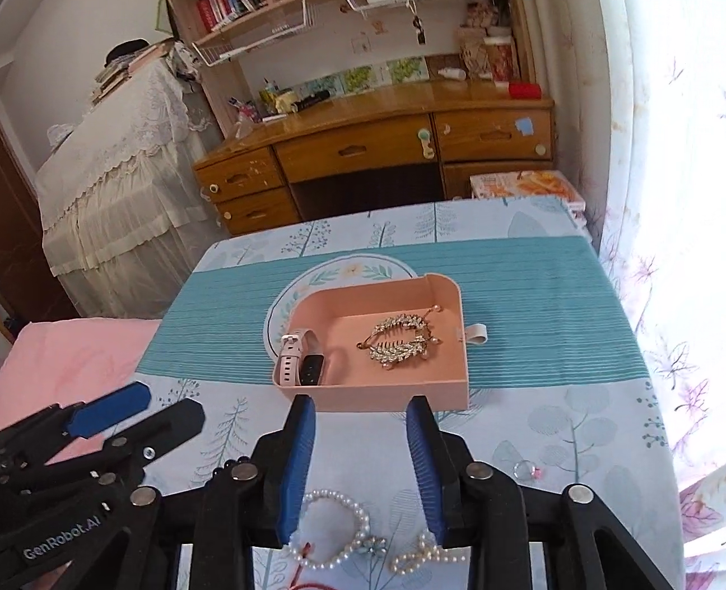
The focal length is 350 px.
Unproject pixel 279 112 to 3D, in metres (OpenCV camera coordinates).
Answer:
(-0.371, -0.829, 1.384)

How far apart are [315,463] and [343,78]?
159.2cm

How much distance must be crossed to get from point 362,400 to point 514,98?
0.950 metres

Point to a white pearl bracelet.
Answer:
(339, 526)

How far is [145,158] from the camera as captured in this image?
1192 mm

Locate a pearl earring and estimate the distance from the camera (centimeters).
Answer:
(429, 554), 22.0 centimeters

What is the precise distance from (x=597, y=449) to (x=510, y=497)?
264 millimetres

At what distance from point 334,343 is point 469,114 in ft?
2.675

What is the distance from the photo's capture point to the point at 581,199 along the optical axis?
706 millimetres

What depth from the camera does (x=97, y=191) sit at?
4.565 feet

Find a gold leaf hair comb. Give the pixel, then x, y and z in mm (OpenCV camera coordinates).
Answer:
[399,343], at (42, 54, 389)

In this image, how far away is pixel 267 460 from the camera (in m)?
0.084

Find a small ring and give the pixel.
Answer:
(527, 469)

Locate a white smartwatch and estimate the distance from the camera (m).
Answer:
(296, 359), 0.350 m

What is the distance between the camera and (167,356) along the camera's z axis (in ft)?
1.618

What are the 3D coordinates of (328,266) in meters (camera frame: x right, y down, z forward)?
(-0.054, -0.045, 0.542)

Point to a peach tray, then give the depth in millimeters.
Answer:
[390, 400], 318 millimeters

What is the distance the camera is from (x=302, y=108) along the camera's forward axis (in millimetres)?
1364

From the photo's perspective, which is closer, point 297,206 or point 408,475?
point 408,475

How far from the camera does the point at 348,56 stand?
1.311 m

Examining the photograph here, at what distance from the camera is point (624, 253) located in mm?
538

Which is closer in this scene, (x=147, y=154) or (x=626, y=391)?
(x=626, y=391)

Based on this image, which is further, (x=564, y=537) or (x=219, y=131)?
(x=219, y=131)
